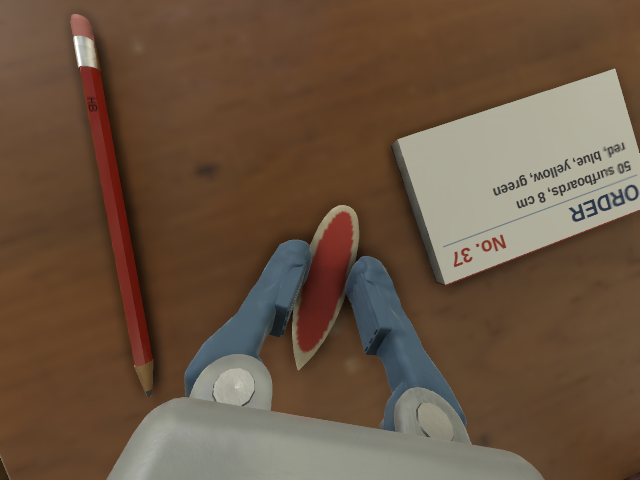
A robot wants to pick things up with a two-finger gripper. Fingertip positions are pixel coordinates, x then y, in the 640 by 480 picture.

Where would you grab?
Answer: [[85, 216], [153, 206]]

